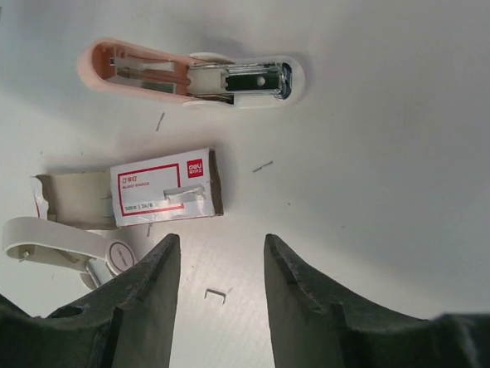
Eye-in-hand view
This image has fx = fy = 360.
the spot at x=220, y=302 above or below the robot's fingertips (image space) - Below
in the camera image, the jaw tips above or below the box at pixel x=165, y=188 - Below
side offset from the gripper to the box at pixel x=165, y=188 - Left 3 cm
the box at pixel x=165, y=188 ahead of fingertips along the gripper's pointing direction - 5 cm
